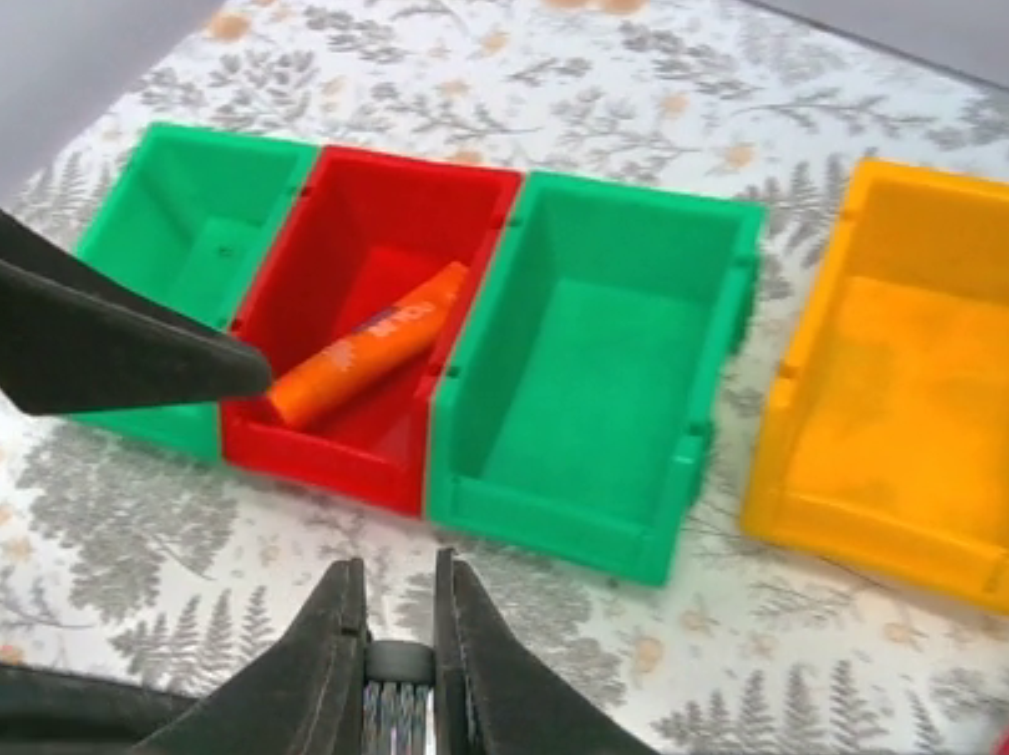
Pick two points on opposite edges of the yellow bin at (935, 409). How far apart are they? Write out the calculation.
True size ≈ 18.1 cm
Opposite edges: (899, 576), (988, 182)
Apparent size = sqrt((988 - 899)^2 + (576 - 182)^2) = 404 px
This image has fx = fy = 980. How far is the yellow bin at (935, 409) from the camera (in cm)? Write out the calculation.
Depth = focal length * true size / apparent size = 980 * 18.1 / 404 = 43.9 cm
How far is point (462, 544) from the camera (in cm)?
50.4
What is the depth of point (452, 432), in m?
0.46
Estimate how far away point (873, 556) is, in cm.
42.0
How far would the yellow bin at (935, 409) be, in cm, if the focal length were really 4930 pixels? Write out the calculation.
Depth = focal length * true size / apparent size = 4930 * 18.1 / 404 = 220.9 cm
